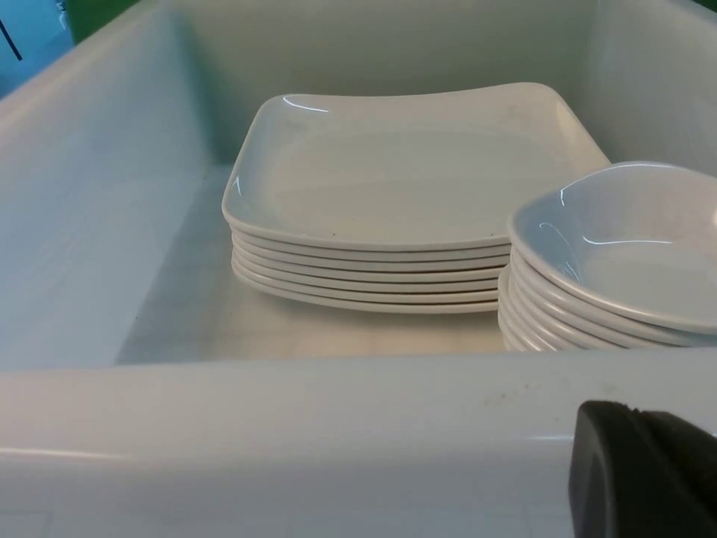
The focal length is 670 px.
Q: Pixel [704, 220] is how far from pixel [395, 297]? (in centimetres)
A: 15.6 cm
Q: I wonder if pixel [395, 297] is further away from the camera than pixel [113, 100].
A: no
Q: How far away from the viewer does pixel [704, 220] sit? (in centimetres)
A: 30.3 cm
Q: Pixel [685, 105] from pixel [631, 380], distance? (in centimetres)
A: 32.8 cm
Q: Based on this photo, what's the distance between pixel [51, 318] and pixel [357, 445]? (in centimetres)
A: 25.6 cm
